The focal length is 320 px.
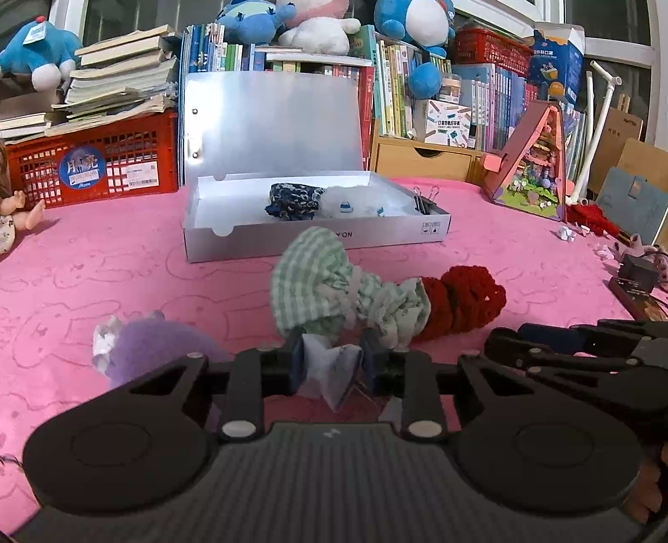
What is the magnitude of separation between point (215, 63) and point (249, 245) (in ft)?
1.231

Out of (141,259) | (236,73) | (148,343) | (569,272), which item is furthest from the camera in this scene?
(236,73)

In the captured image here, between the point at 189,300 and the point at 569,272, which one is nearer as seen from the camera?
the point at 189,300

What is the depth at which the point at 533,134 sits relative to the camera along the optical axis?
0.489 m

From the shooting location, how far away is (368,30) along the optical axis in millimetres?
496

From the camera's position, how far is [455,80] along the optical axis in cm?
56.3

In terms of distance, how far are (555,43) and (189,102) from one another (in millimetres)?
990

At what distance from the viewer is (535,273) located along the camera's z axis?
0.332 metres

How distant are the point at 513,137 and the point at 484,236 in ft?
1.120

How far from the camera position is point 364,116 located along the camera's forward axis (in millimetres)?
554

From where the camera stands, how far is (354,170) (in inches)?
20.82

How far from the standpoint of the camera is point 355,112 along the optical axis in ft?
1.801

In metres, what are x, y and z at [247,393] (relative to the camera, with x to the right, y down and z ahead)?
(-0.022, 0.032, 0.075)

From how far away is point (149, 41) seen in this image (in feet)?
1.099

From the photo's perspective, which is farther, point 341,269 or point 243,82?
point 243,82

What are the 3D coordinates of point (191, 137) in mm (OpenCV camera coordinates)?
(-228, -212, 437)

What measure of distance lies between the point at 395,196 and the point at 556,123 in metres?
0.394

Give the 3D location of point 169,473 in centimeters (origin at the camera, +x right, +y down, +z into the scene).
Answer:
(-3.0, 3.7, 4.3)

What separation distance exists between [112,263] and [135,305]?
90 millimetres

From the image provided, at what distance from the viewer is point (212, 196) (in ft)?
1.479

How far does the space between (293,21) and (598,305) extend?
739mm

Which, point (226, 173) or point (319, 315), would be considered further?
point (226, 173)

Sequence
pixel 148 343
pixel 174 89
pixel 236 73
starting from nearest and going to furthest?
pixel 148 343
pixel 174 89
pixel 236 73
